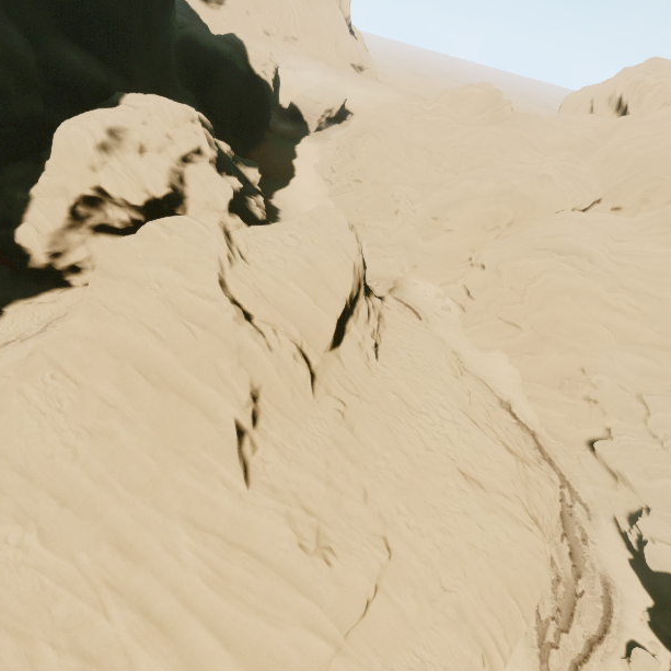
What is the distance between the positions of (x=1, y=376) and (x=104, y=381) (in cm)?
501

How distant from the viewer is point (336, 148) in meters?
47.0

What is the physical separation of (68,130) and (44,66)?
1143cm

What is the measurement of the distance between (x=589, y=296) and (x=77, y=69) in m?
44.3

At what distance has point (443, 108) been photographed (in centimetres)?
4184

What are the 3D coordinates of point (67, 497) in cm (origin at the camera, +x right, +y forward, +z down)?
(-825, 1071, 499)

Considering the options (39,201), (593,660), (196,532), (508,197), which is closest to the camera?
(196,532)

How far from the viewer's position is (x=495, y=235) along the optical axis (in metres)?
33.4

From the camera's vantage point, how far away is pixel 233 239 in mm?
15993

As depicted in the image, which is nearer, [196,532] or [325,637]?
[325,637]

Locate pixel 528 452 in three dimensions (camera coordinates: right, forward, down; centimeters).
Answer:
(1094, 1980, 666)

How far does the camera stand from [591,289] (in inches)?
1024

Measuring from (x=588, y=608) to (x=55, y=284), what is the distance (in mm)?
40781

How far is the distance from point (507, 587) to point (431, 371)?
9.62m

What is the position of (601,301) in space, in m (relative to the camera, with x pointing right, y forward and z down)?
(19.58, 25.81, -2.49)

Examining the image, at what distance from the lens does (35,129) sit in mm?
27419

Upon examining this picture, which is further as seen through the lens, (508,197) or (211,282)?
(508,197)

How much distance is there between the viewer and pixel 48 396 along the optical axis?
12.2m

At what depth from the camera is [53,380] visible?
41.1 feet

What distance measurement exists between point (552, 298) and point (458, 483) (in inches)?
757

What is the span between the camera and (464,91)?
133 ft

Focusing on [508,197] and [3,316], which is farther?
[508,197]

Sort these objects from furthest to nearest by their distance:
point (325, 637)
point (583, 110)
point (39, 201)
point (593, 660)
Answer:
point (583, 110)
point (39, 201)
point (593, 660)
point (325, 637)
